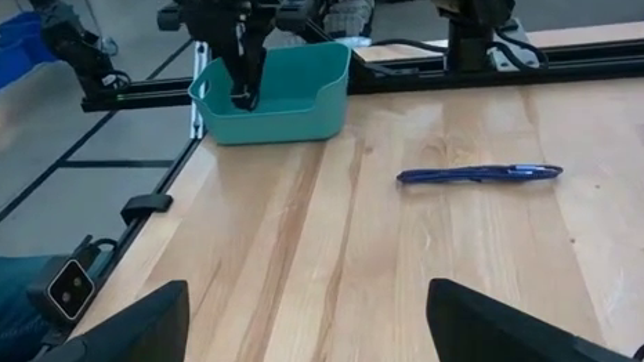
Q1. Advance the TCP 87 centimeters along its approach direction: would it remain short of the teal bin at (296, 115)? Answer yes or no.
A1. no

Q2. Is the teal bin within 2 centimeters of the gripper's line of approach? Answer yes or no.
A2. no

